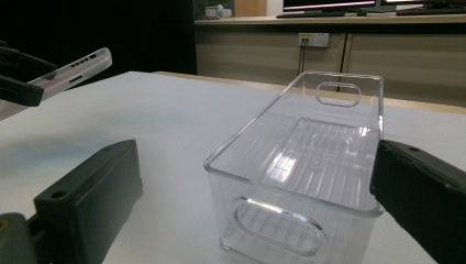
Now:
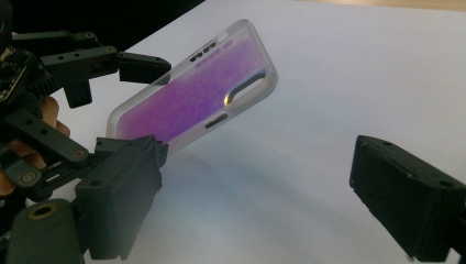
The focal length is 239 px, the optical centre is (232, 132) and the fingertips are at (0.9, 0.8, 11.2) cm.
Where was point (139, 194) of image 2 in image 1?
[31, 98]
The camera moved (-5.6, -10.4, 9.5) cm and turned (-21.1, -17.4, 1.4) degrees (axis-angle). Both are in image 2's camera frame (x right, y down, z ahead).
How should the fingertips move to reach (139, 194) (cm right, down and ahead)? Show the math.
In image 1: (31, 98)
Lens distortion: small
Corrected for the turn = (31, 98) rotated by (21.1, 17.4, -1.4) degrees = (116, 18)
Parallax in y = 18 − 194 = -176 px
Pixels from centre = 18 − 132 = -114 px
Depth = (focal length × move down − pixels from centre × move ahead) ÷ parallax = (239 × (-10.4) − (-114) × 9.5) ÷ (-176) = (-2485.6 − (-1083)) ÷ (-176) = -1402.6 ÷ (-176) = 8.0 cm
Right of the camera = (x − centre x) × depth ÷ focal length = (139 − 232) × 8.0 ÷ 239 = -3.1 cm
Down from the camera = (y − centre y) × depth ÷ focal length = (194 − 132) × 8.0 ÷ 239 = 2.1 cm
From the fingertips = (right, down, depth) − fingertips = (-3.1, 2.1, 8.0) − (0.9, 0.8, 11.2) = (-4.0, 1.3, -3.2) cm
Between the fingers? maybe
